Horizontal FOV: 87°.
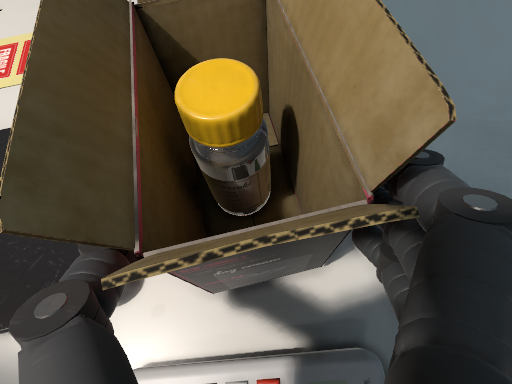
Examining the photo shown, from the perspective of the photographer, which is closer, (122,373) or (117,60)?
(122,373)

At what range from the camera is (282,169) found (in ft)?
0.706

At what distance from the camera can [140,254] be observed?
0.282 ft

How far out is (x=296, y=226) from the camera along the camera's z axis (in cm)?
5.5

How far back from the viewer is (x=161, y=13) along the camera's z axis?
150 millimetres

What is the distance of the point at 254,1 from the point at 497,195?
0.154 meters

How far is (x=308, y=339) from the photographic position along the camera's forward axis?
0.164 m

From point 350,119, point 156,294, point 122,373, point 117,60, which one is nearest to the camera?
point 122,373

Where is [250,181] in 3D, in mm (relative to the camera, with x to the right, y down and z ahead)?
(-3, -6, 154)

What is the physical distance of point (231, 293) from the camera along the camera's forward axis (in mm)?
179

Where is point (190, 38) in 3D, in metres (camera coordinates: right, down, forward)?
(-0.040, -0.095, 0.166)

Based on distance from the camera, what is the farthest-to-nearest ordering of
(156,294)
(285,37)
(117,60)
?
1. (156,294)
2. (285,37)
3. (117,60)

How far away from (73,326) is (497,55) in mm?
173

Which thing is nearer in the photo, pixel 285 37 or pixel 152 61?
pixel 285 37

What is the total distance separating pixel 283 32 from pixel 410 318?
0.135 m

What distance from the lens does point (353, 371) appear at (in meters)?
0.140

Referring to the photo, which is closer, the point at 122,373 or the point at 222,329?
the point at 122,373

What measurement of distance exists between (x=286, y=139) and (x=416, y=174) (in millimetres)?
111

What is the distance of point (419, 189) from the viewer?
0.084m

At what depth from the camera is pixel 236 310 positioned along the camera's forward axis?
17.4cm

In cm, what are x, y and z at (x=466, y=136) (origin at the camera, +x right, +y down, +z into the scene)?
(10.0, -2.6, 12.8)

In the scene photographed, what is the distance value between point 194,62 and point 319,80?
11.0cm

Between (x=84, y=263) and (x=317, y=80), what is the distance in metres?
0.111
